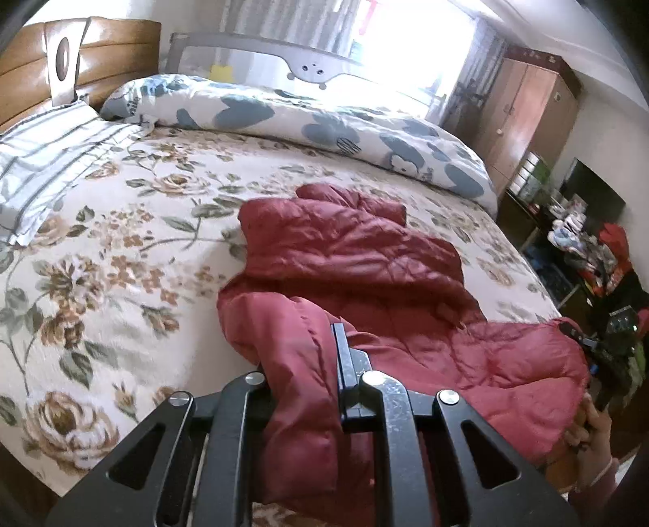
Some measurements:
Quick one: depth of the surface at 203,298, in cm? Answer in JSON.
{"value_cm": 32.5}
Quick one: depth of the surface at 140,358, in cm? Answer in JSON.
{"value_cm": 22.8}
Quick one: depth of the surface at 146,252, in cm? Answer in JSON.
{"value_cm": 34.5}
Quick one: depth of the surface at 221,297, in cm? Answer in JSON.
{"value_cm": 31.2}
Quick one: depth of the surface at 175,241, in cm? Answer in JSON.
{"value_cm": 38.2}
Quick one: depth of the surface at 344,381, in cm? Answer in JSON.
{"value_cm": 8.3}
